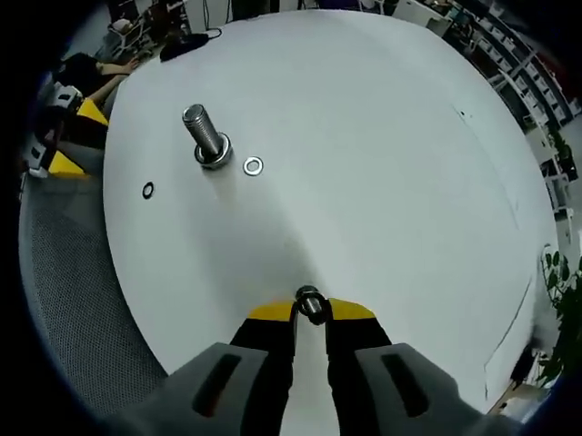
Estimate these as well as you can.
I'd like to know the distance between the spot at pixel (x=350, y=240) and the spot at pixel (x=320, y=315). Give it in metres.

About 0.076 m

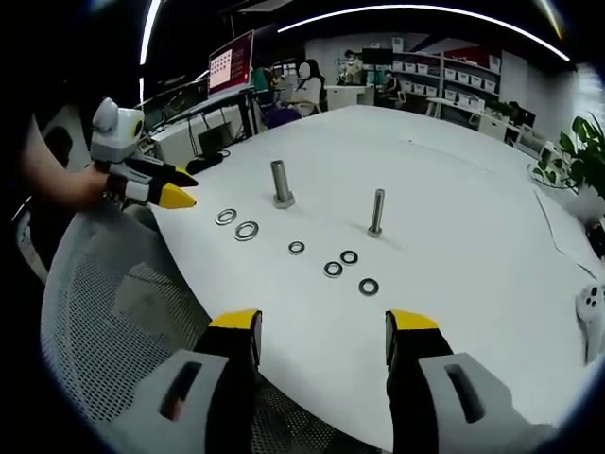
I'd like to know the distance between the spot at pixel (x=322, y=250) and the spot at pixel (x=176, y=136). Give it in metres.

About 2.272 m

